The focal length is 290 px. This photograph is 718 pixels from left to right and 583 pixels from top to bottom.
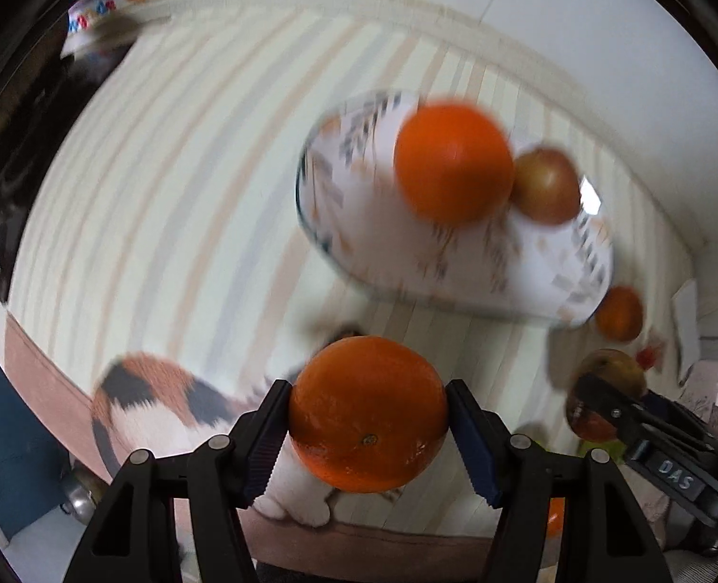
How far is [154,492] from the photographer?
0.153ft

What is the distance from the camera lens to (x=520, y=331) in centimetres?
21.3

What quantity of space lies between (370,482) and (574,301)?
8.79 inches

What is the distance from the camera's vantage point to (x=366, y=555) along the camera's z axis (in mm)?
177

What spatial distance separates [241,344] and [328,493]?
131mm

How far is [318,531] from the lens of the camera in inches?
6.98

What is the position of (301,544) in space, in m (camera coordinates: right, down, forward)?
(-0.051, 0.213, 0.173)

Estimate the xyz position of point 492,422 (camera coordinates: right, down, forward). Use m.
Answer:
(0.041, 0.041, 0.077)

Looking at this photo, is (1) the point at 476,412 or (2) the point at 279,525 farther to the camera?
(2) the point at 279,525

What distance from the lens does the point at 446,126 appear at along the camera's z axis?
0.469 feet

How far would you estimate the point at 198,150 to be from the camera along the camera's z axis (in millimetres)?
203

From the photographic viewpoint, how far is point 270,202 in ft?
0.67

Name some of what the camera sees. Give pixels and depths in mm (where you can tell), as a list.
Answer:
- pastel-striped cloth [165, 213]: 194 mm
- plain white wall [603, 56]
- knitted cat motif [151, 403]: 176 mm

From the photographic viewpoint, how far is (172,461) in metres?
0.06

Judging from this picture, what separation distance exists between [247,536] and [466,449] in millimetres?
224

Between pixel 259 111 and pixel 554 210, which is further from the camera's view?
pixel 259 111

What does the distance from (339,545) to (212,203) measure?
29.9cm

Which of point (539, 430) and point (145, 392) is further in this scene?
point (539, 430)
